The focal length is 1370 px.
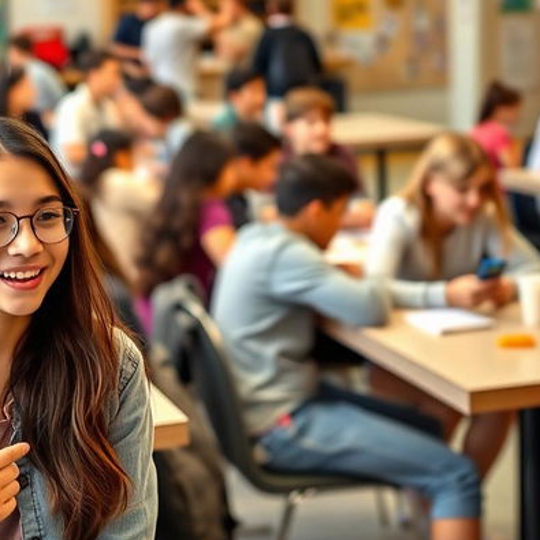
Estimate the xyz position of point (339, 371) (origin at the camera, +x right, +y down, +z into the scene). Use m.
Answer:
(0.21, 0.31, 4.16)

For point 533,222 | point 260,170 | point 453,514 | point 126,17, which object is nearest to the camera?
point 453,514

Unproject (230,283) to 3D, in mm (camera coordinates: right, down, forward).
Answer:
(-86, 30, 2974)

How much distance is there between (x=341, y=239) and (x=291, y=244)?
109 centimetres

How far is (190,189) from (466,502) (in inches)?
53.6

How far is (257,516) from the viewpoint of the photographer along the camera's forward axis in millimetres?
3653

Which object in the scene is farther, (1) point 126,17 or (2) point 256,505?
(1) point 126,17

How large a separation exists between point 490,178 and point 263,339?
70 centimetres

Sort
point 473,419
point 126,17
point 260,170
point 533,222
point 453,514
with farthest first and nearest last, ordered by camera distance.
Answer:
point 126,17, point 533,222, point 260,170, point 473,419, point 453,514

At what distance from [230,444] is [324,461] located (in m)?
0.20

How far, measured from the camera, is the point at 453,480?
2.75m

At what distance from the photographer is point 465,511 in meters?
2.74

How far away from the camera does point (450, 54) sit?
1073 cm

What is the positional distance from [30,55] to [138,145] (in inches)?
105

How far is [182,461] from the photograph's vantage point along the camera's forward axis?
2.66 m

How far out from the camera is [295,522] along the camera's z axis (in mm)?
3582

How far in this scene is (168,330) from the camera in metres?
2.96

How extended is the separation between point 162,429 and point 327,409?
880 mm

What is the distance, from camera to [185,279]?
312cm

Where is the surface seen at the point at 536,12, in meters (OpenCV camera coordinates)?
(1.76, -1.70, 9.13)

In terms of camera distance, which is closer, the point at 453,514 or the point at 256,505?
the point at 453,514

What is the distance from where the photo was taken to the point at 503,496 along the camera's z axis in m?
3.70
